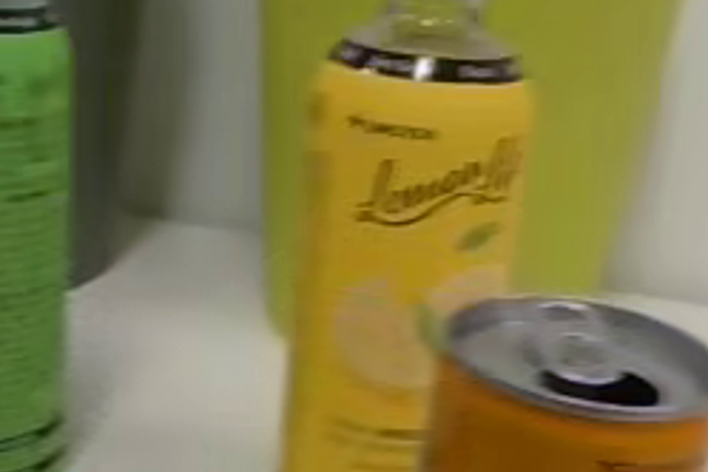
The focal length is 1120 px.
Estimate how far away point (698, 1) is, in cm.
56.4
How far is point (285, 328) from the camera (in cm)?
53.4
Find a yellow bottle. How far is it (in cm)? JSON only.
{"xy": [419, 146], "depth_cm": 29.0}
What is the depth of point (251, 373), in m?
0.496
